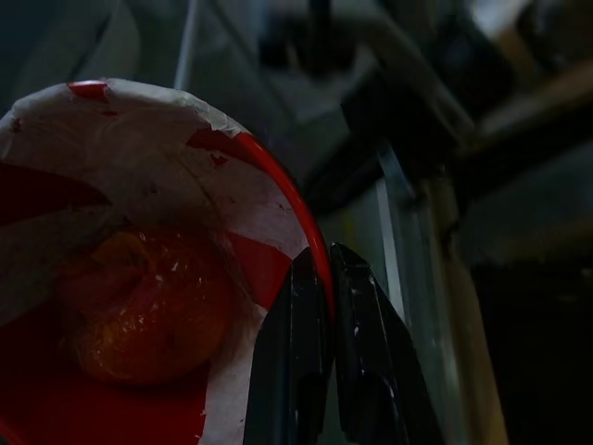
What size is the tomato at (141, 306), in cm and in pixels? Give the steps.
Physical size ≈ 6.6 cm
Opposite edges: (61, 321), (231, 291)
Apparent size = sqrt((231 - 61)^2 + (321 - 291)^2) = 173 px
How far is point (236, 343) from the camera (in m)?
0.146
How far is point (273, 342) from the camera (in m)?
0.072
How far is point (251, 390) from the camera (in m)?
0.066
